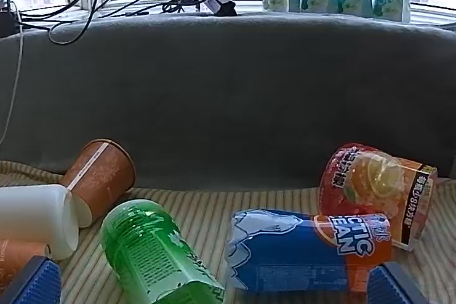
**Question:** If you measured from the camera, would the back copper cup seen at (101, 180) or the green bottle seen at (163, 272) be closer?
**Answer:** the green bottle

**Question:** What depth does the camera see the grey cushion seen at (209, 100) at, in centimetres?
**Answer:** 47.1 cm

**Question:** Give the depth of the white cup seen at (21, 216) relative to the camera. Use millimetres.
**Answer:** 302 mm

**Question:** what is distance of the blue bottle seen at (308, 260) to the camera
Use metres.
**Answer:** 0.263 m

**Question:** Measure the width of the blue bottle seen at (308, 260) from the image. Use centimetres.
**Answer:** 5.8 cm

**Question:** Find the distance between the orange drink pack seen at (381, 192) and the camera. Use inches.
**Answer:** 11.9 in

